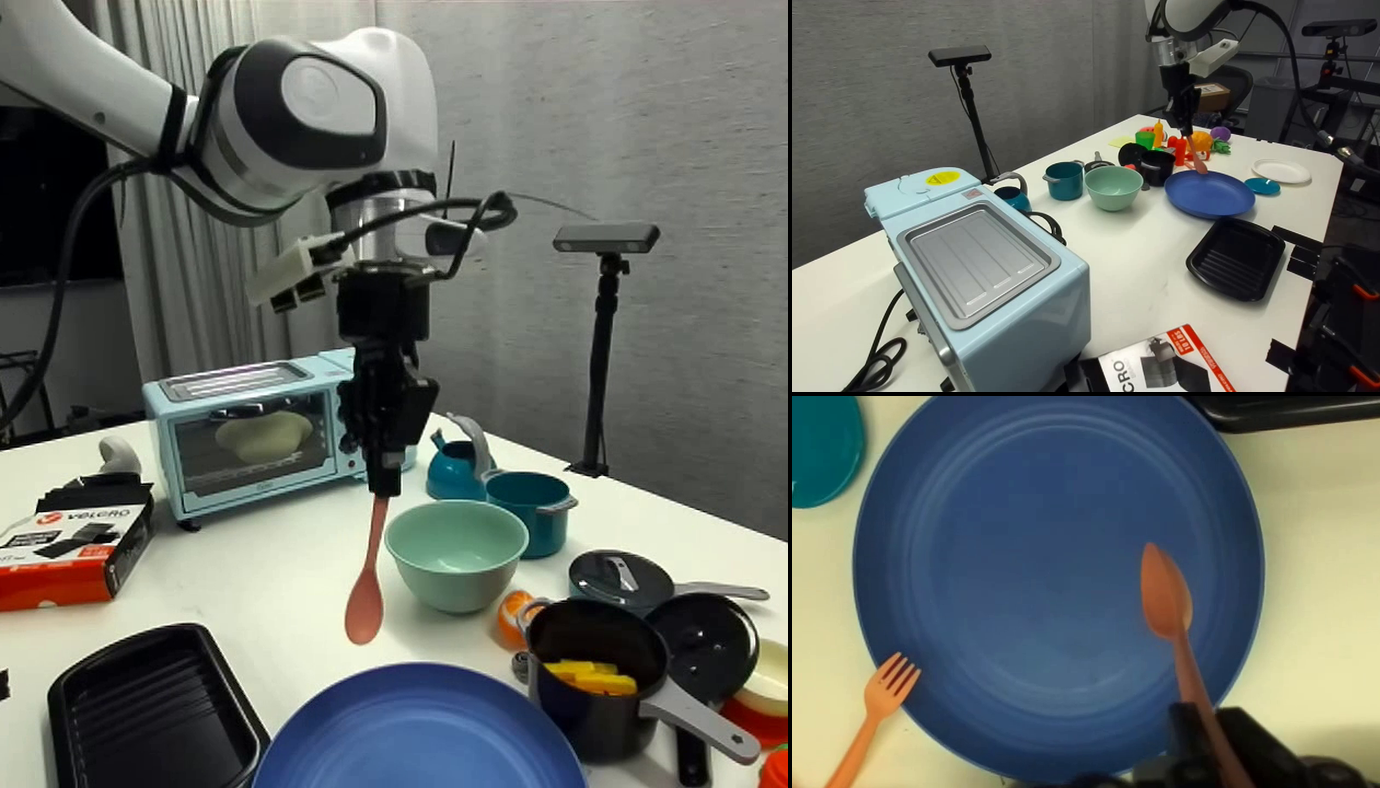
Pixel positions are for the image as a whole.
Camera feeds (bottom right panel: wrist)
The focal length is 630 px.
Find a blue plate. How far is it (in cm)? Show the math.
Position in the image: (1040, 572)
Edge pixels: (917, 684), (1214, 432)
Apparent size = sqrt((1214 - 917)**2 + (684 - 432)**2) = 390 px
True size ~ 23.6 cm
Distance from the camera = focal length * true size / apparent size = 630 * 23.6 / 390 = 38.1 cm
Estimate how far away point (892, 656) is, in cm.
40.3
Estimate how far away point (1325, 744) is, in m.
0.379
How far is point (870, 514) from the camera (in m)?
0.389
